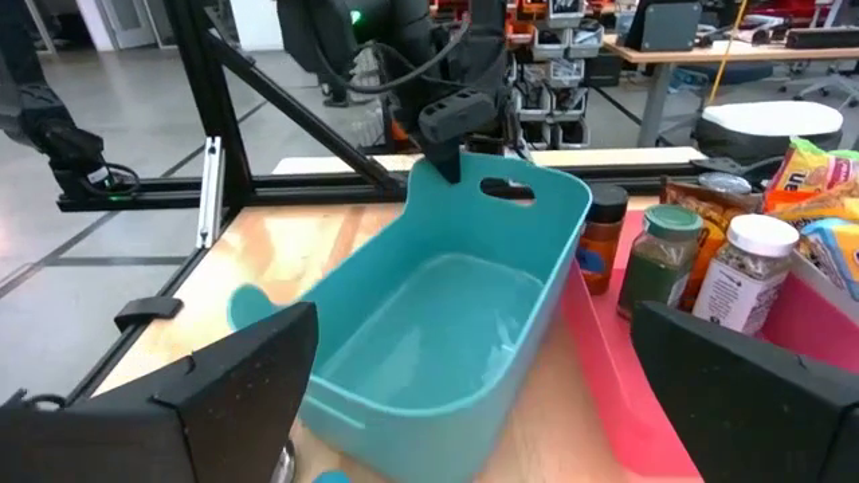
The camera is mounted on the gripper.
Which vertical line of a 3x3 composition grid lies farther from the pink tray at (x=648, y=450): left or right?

left

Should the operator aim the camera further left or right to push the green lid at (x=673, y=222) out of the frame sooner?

left

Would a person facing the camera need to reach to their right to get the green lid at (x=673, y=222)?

no

